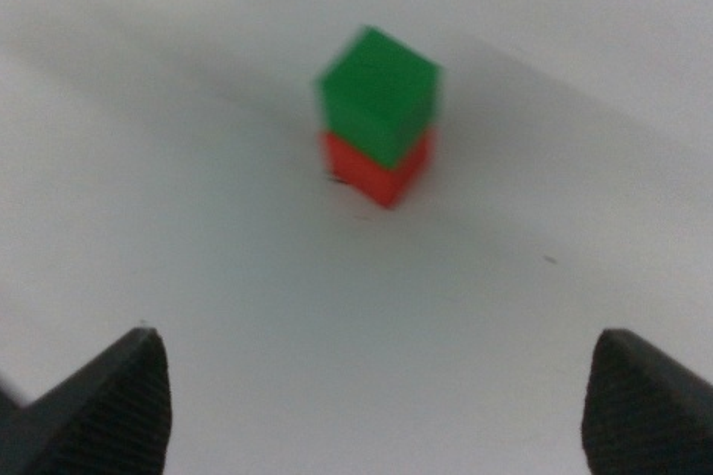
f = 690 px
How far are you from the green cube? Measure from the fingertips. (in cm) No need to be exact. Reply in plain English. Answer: About 27cm.
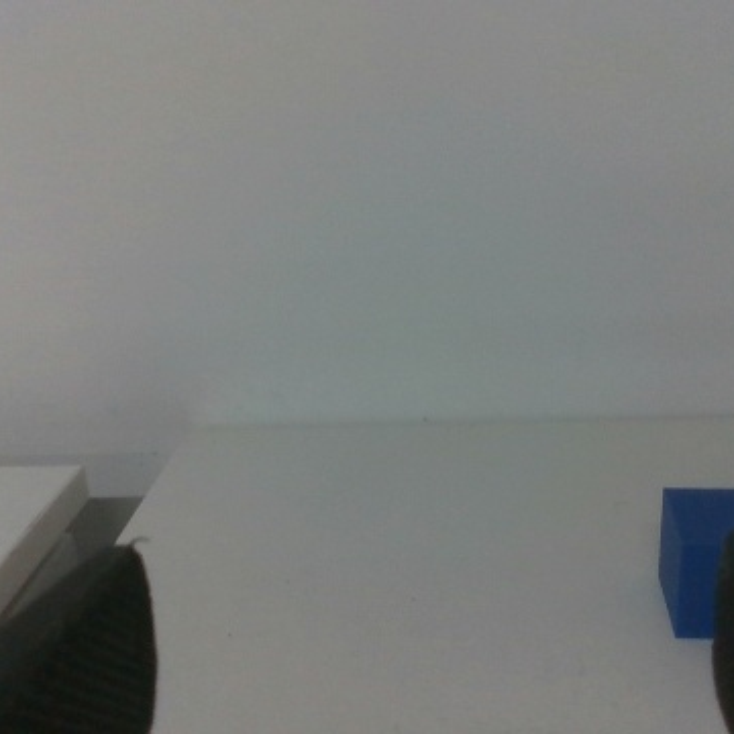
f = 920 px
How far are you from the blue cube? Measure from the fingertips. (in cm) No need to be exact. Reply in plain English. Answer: About 34cm.
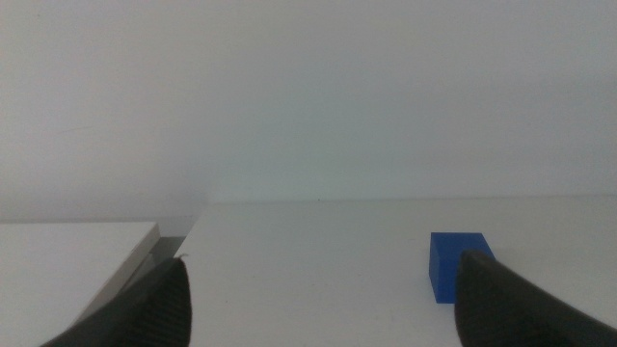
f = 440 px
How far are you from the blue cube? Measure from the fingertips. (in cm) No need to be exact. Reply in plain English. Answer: About 34cm.
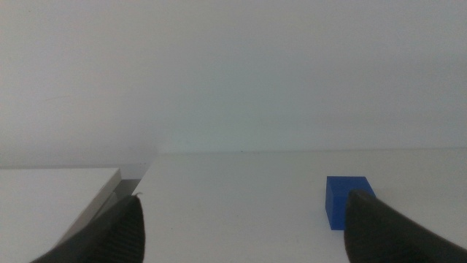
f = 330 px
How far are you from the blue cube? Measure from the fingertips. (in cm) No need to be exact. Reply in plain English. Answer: About 34cm.
